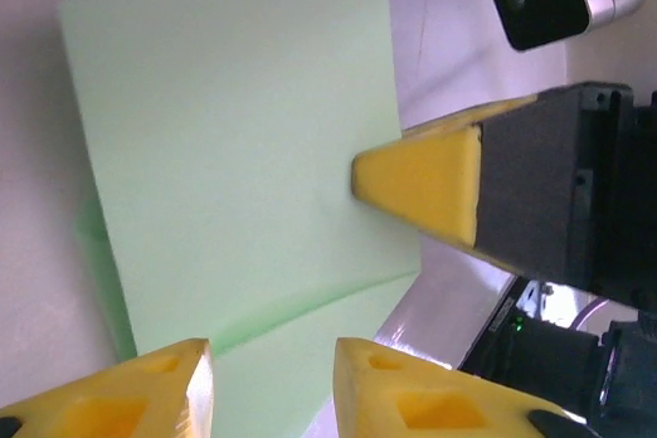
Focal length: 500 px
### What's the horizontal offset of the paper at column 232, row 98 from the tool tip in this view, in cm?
1 left

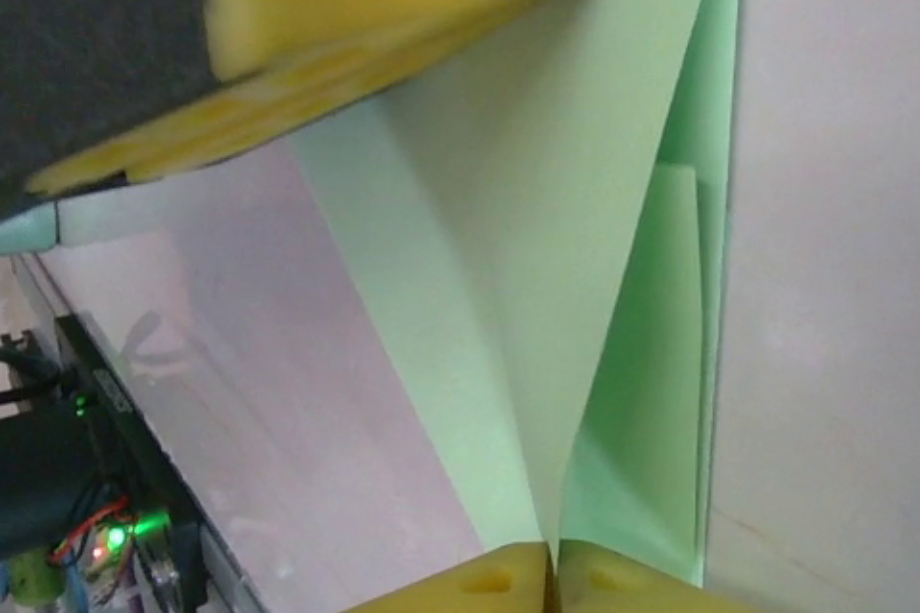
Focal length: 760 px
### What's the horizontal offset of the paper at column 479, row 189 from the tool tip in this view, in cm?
1 left

